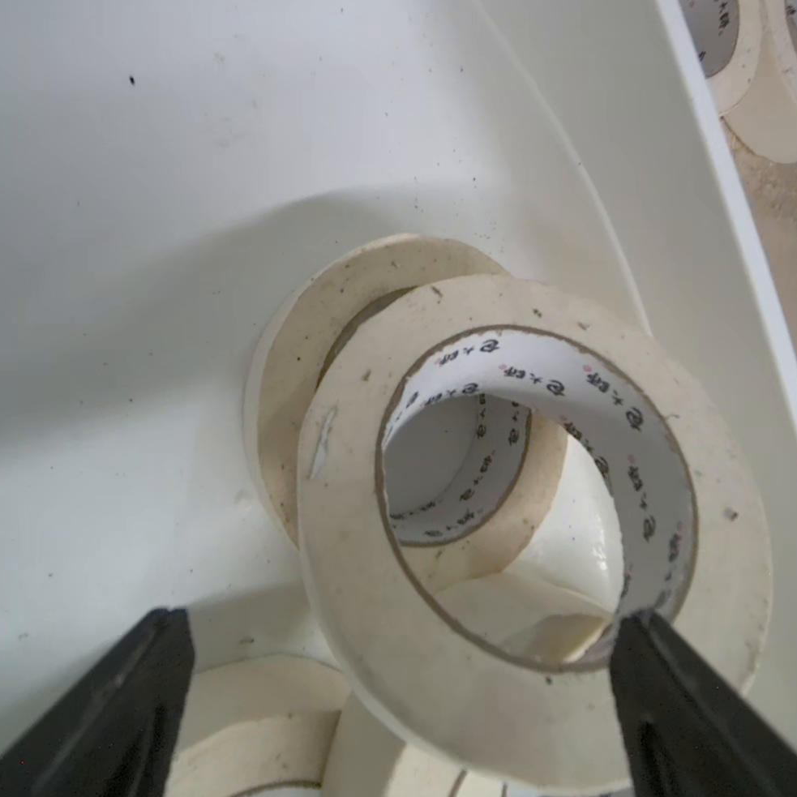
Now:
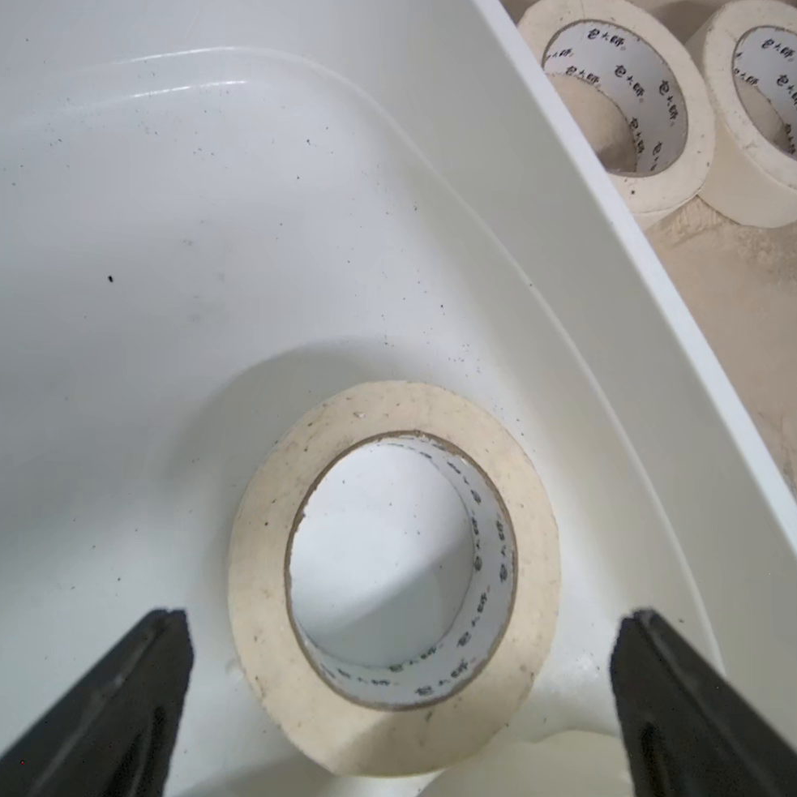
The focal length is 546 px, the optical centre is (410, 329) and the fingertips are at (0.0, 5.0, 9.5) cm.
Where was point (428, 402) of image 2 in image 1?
[463, 262]
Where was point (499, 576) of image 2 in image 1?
[508, 439]
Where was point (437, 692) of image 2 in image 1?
[446, 535]
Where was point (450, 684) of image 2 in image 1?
[458, 530]
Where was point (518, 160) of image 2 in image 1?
[600, 28]
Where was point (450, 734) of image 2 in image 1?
[458, 567]
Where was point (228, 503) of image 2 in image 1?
[250, 342]
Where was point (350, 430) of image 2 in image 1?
[387, 278]
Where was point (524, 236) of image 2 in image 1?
[586, 114]
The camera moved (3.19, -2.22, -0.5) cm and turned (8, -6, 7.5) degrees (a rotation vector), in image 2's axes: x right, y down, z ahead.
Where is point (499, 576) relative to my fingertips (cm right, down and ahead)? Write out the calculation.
Same point in image 1: (508, 439)
Lens distortion: small
With the camera's turn undone = (508, 439) rotated by (-8, 6, -7.5) degrees = (593, 506)
Parallax in x = 593 − 499 = 94 px
Pixels from centre = 593 − 410 = 183 px
Depth = (focal length × move right − pixels from centre × move ahead) ÷ parallax = (546 × 3.19 − 183 × (-0.5)) ÷ 94 = (1741.74 − (-91.5)) ÷ 94 = 1833.24 ÷ 94 = 19.5 cm
Right of the camera ≈ 3.2 cm
Down from the camera ≈ 8.3 cm
Offset = (right, down, depth) − fingertips = (3.2, 8.3, 19.5) − (0.0, 5.0, 9.5) = (3.2, 3.3, 10.0) cm
Would closing now pinch that exact spot? no
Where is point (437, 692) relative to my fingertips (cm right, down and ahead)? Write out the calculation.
Same point in image 1: (446, 535)
Lens distortion: small
With the camera's turn undone = (446, 535) rotated by (-8, 6, -7.5) degrees = (543, 620)
Parallax in x = 543 − 437 = 106 px
Pixels from centre = 543 − 410 = 133 px
Depth = (focal length × move right − pixels from centre × move ahead) ÷ parallax = (546 × 3.19 − 133 × (-0.5)) ÷ 106 = (1741.74 − (-66.5)) ÷ 106 = 1808.24 ÷ 106 = 17.1 cm
Right of the camera ≈ 0.9 cm
Down from the camera ≈ 10.7 cm
Offset = (right, down, depth) − fingertips = (0.9, 10.7, 17.1) − (0.0, 5.0, 9.5) = (0.9, 5.7, 7.6) cm
Would closing now pinch that exact spot? no
